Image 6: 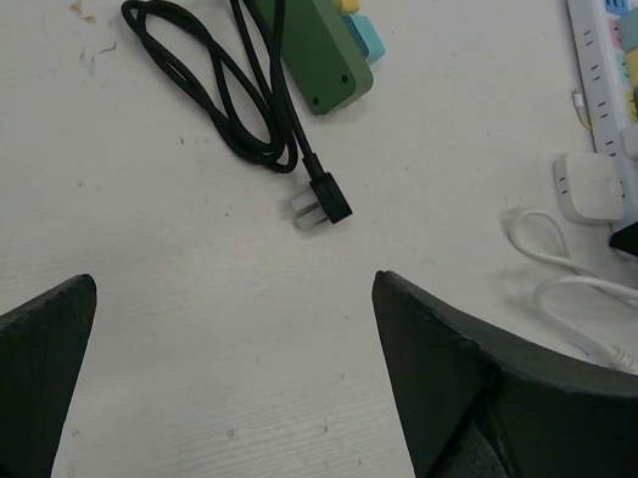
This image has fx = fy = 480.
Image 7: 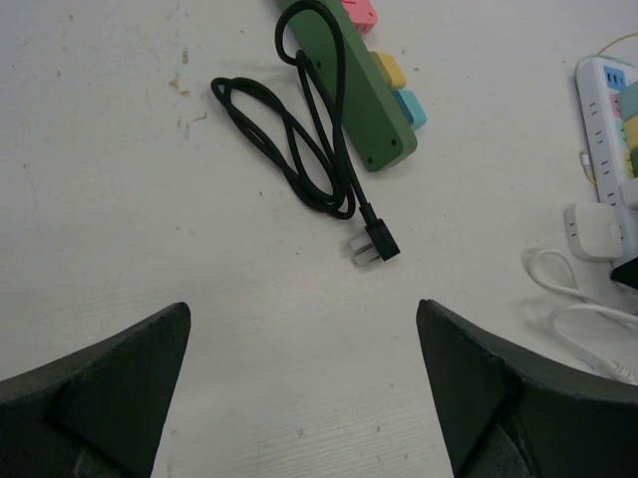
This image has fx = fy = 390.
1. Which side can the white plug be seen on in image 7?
right
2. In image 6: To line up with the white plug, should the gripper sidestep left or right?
right
